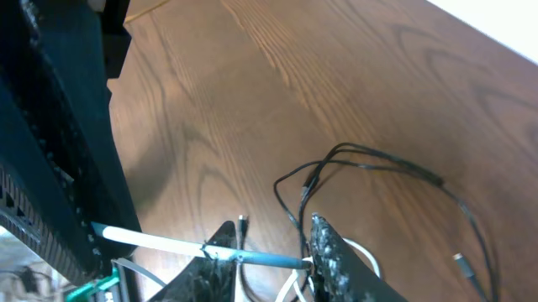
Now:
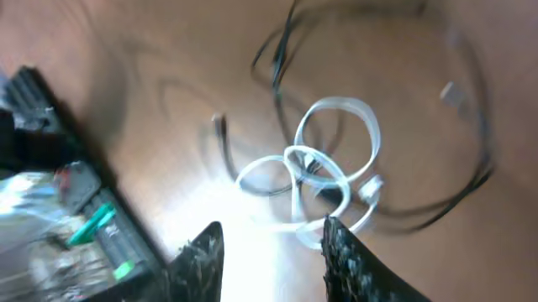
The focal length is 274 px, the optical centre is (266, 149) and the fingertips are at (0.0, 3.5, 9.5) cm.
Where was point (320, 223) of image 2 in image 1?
out of view
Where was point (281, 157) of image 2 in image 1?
[292, 273]
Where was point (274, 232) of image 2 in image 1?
out of view
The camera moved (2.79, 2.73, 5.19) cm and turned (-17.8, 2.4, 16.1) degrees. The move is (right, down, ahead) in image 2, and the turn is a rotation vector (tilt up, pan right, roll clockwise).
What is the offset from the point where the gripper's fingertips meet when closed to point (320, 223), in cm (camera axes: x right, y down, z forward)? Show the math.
Match in image 1: out of view, so can't triangulate
Depth by eye ≈ 33.7 cm
Right of the camera = (x − centre x) × depth ÷ focal length = (320 − 266) × 33.7 ÷ 274 = 6.6 cm
Down from the camera = (y − centre y) × depth ÷ focal length = (223 − 149) × 33.7 ÷ 274 = 9.1 cm
Offset = (right, down, depth) − fingertips = (6.6, 9.1, 33.7) − (0.0, 3.5, 9.5) = (6.6, 5.6, 24.2) cm
If I closed now, would that point be between the fingertips? no
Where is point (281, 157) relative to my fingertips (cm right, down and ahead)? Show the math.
Match in image 1: (292, 273)
Lens distortion: small
Without the rotation = (292, 273) rotated by (17.8, -2.4, -16.1) degrees = (298, 172)
Disparity in x = 298 − 281 = 17 px
Pixels from centre = 298 − 266 = 32 px
Depth = (focal length × move right − pixels from centre × move ahead) ÷ disparity = (274 × 2.79 − 32 × 5.19) ÷ 17 = (764.46 − 166.08) ÷ 17 = 598.38 ÷ 17 = 35.2 cm
Right of the camera = (x − centre x) × depth ÷ focal length = (281 − 266) × 35.2 ÷ 274 = 1.9 cm
Down from the camera = (y − centre y) × depth ÷ focal length = (157 − 149) × 35.2 ÷ 274 = 1.0 cm
Offset = (right, down, depth) − fingertips = (1.9, 1.0, 35.2) − (0.0, 3.5, 9.5) = (1.9, -2.5, 25.7) cm
If I closed now, would that point be between the fingertips? no
